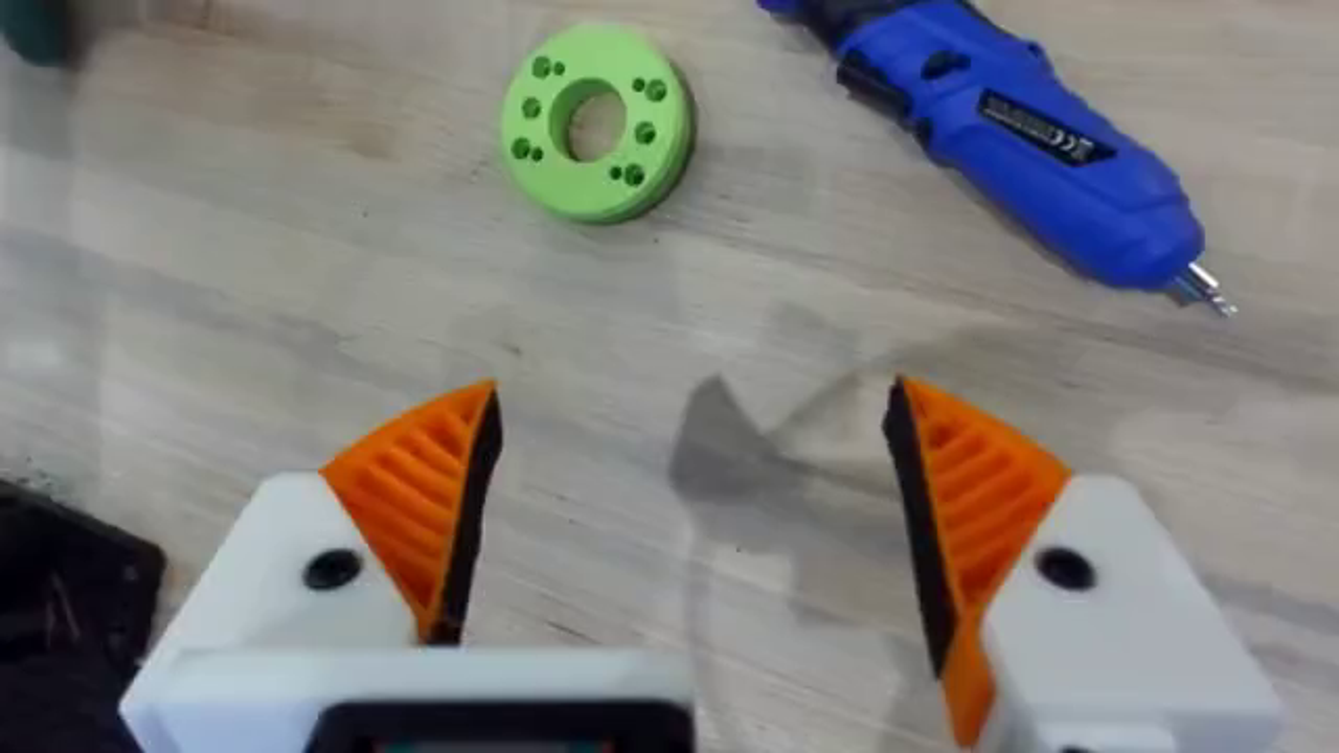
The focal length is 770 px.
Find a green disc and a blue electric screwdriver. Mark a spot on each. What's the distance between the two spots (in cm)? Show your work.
Green disc: at (593, 61), depth ≈ 34.7 cm
Blue electric screwdriver: at (942, 70), depth ≈ 29.2 cm
Gap in the image plane ≈ 14.2 cm
Depth gap = 34.7 - 29.2 = 5.5 cm
Straight-line distance = √(gap in the image plane² + depth gap²) = √(14.2² + 5.5²) = 15.2 cm
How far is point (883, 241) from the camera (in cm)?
33.5
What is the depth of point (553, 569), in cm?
37.7
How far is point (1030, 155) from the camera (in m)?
0.280
